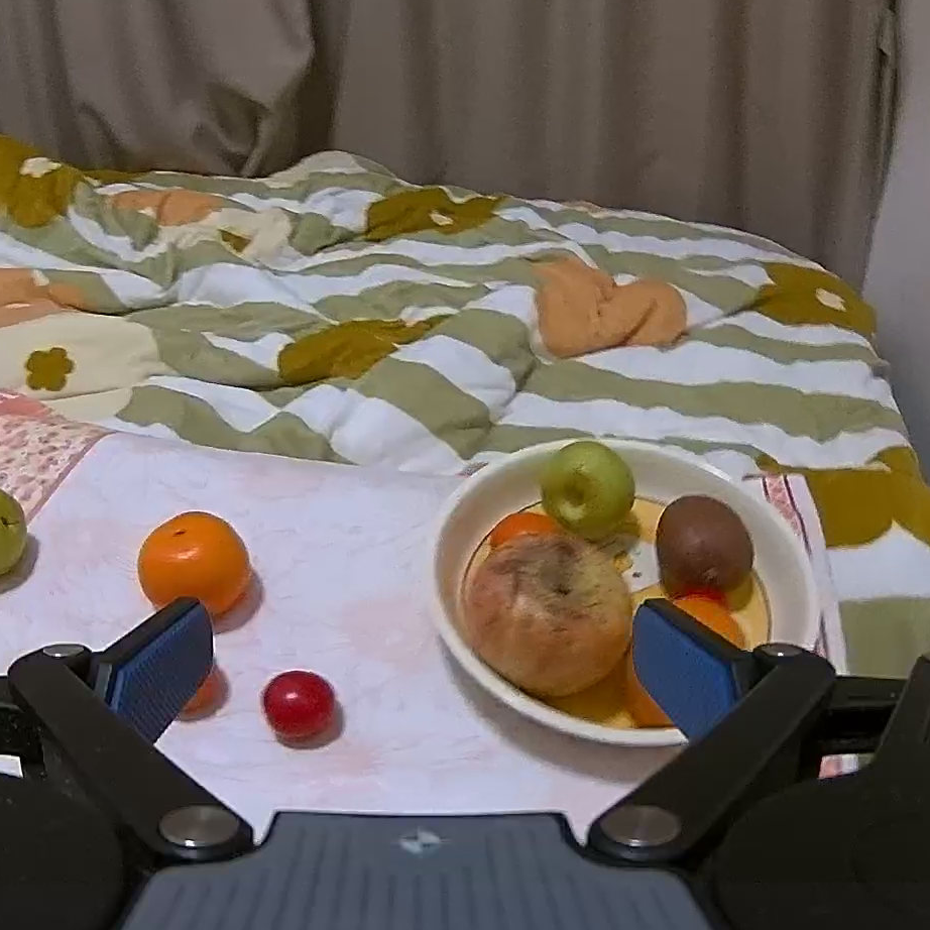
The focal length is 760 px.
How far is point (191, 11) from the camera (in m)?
1.246
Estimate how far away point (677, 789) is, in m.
0.063
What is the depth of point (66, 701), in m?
0.078
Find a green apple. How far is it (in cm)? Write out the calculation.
Position in the image: (588, 489)
Edges: (554, 455), (621, 522)
Size in pixels = sqrt((621 - 554)^2 + (522 - 455)^2) = 95 px
Actual size: about 5.0 cm
Depth = focal length * actual size / size in pixels = 760 * 5.0 / 95 = 40.0 cm
